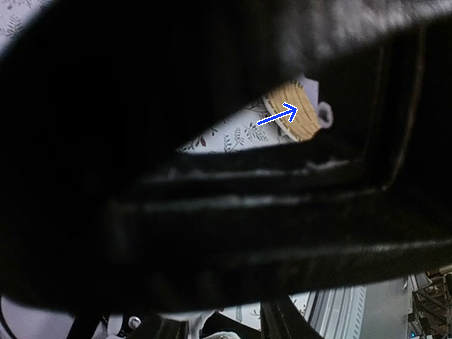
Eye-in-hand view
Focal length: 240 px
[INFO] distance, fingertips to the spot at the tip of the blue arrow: 16.5 inches
